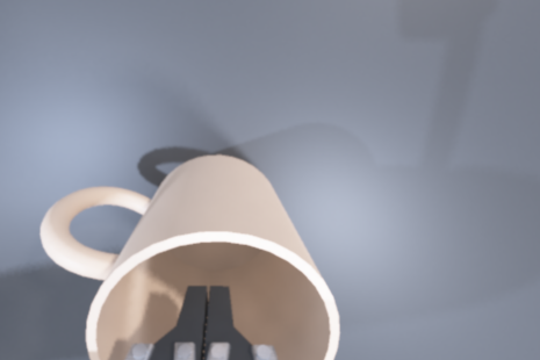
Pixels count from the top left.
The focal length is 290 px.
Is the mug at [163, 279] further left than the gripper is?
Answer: Yep
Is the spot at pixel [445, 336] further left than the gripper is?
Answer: Nope
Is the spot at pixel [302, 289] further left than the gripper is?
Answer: Nope
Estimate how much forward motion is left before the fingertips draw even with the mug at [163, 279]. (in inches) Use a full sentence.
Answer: The approach-axis offset between the TCP and the mug at [163, 279] is 1.5 inches.
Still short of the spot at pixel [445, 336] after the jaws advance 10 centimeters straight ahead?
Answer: Nope
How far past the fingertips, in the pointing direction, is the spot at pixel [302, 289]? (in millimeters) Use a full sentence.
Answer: The fingertips would draw even with the spot at pixel [302, 289] after a forward move of 9 millimeters.
